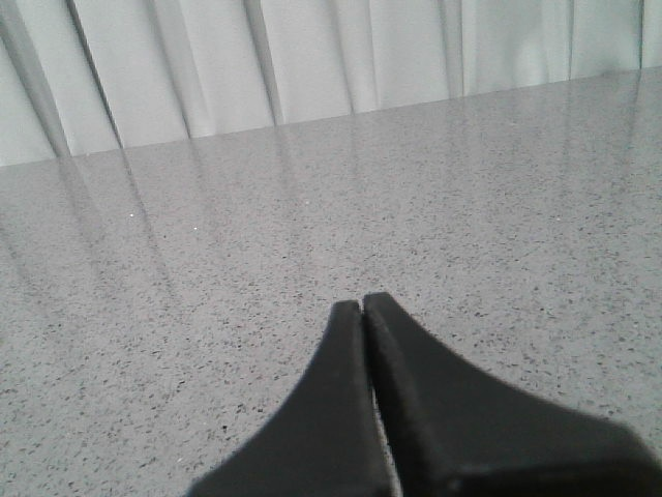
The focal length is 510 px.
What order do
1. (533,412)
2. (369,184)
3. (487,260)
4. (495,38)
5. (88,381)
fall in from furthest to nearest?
(495,38), (369,184), (487,260), (88,381), (533,412)

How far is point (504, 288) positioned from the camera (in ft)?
0.990

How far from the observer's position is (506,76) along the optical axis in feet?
2.262

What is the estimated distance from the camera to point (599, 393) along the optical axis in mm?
223

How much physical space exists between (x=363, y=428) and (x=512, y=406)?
0.019m

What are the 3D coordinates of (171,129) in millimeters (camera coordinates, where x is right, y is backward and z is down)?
(-208, -724, -138)

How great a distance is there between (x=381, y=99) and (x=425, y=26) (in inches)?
4.23

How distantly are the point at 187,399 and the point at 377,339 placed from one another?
192 millimetres

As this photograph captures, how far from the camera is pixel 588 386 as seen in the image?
228 mm

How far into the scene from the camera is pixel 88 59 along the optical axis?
2.255ft

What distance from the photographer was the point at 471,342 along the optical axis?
0.866 feet

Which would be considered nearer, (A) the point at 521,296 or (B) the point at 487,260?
(A) the point at 521,296

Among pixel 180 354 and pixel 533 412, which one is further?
pixel 180 354

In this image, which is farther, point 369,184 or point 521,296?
point 369,184

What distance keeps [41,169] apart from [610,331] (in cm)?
72.3

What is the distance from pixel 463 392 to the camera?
0.070 metres

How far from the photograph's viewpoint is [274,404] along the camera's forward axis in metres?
0.248

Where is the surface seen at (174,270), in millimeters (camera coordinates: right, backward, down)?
(-109, -387, 33)

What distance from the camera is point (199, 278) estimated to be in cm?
37.1

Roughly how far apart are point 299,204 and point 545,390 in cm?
28.2

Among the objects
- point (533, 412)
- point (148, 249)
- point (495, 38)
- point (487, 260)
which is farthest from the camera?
point (495, 38)

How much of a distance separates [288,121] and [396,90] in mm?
156

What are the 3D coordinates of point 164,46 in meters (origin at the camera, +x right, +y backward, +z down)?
(-0.203, -0.681, -0.241)
